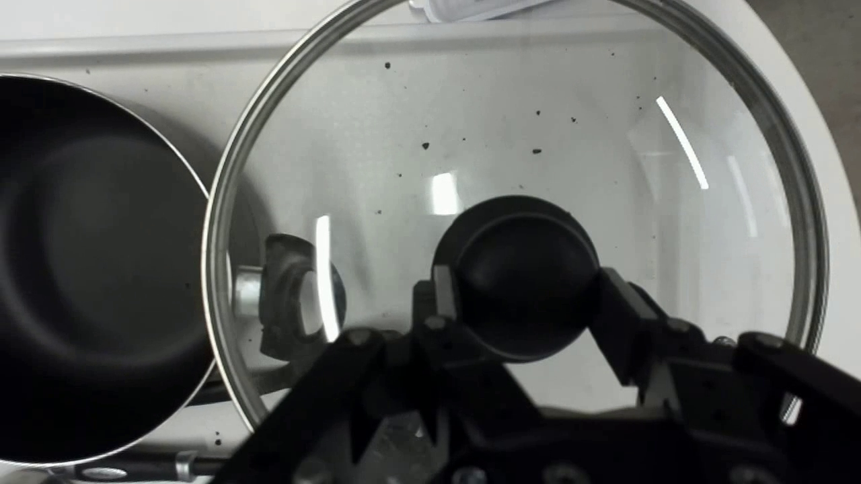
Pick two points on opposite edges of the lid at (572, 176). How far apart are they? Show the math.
Actual span ≈ 24.4 cm
Edges: (206, 227), (800, 145)
Span in the image = sqrt((800 - 206)^2 + (227 - 145)^2) = 600 px
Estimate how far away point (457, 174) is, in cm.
40.8
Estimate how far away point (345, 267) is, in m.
0.418
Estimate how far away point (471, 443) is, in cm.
8.7
